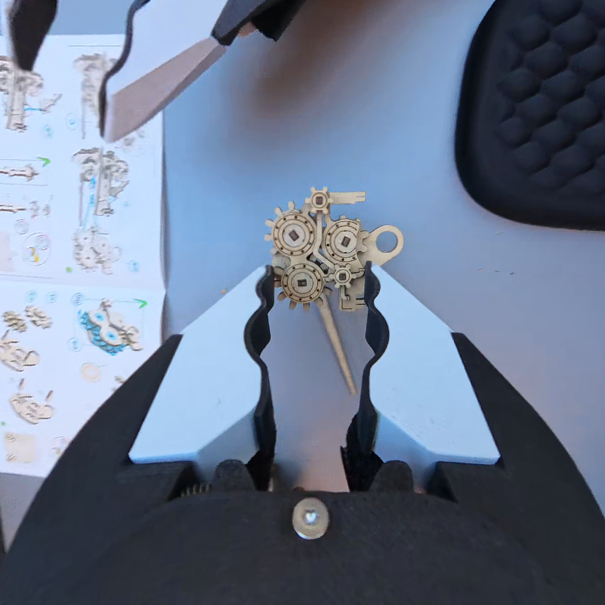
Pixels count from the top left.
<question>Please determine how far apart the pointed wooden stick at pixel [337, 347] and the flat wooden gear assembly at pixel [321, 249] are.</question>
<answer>approx. 8 cm</answer>
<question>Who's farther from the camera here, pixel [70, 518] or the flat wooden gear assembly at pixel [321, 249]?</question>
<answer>the flat wooden gear assembly at pixel [321, 249]</answer>
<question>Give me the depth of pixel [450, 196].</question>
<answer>approx. 18 cm</answer>
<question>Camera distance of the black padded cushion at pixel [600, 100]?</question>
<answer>approx. 15 cm</answer>
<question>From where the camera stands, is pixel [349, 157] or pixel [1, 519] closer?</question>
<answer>pixel [349, 157]</answer>
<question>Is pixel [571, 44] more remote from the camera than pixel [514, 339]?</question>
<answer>no</answer>
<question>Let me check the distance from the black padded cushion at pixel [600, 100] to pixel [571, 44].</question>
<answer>approx. 3 cm</answer>
